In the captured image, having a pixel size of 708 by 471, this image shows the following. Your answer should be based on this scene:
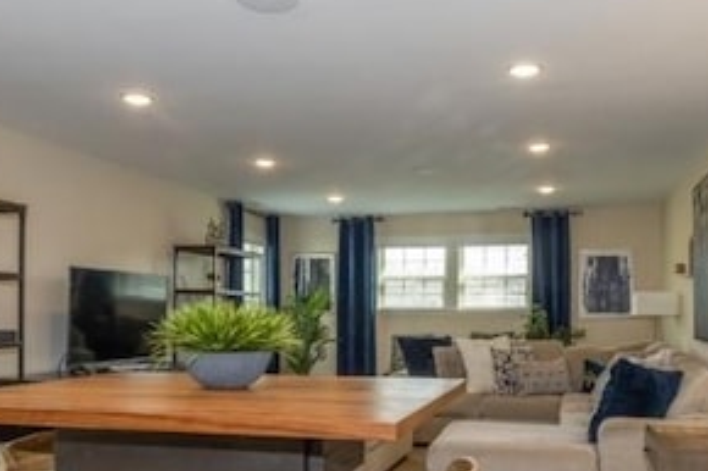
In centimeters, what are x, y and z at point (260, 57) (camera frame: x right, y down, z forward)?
(-44, -83, 382)

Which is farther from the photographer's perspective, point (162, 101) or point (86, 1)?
point (162, 101)

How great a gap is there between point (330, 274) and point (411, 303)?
1.06 m

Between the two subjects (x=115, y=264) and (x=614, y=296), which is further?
(x=614, y=296)

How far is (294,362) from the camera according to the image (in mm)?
7725

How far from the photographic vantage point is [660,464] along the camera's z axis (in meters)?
2.76

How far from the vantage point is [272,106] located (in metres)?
4.66

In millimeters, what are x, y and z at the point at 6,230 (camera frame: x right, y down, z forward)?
(-2274, -6, 5217)

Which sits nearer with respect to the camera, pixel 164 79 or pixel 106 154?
pixel 164 79

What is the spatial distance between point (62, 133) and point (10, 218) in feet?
2.19

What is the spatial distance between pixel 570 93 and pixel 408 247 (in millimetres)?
5129

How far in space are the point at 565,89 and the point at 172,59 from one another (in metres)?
2.04

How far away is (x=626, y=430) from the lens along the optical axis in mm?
3698

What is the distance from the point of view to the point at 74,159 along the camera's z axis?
19.5 feet

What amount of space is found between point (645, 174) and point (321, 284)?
4.24 metres

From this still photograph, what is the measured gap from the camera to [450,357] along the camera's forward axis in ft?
23.1

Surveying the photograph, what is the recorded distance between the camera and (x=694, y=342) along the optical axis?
5.97 m

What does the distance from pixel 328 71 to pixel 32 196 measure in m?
2.62

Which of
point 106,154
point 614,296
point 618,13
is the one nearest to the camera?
point 618,13

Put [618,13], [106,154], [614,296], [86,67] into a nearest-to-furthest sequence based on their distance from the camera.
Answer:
[618,13], [86,67], [106,154], [614,296]

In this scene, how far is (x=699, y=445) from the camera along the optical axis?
2722mm

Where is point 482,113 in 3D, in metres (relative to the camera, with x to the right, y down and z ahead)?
(0.79, -0.72, 4.73)

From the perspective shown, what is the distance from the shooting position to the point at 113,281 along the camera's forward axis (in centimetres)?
591
